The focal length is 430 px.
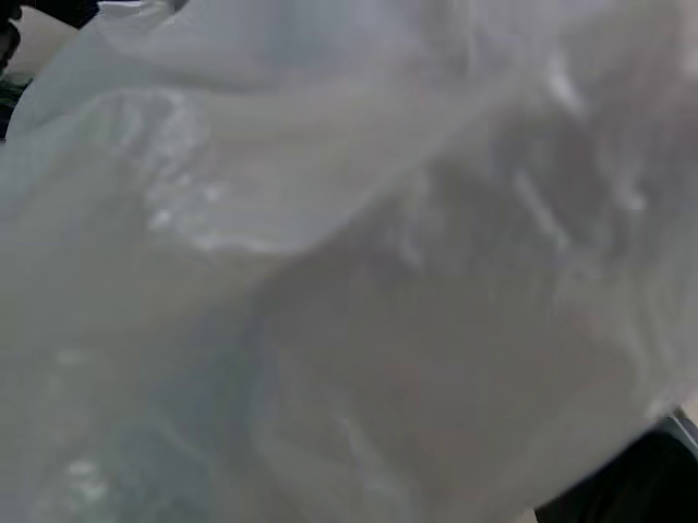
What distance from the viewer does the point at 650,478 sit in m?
0.070
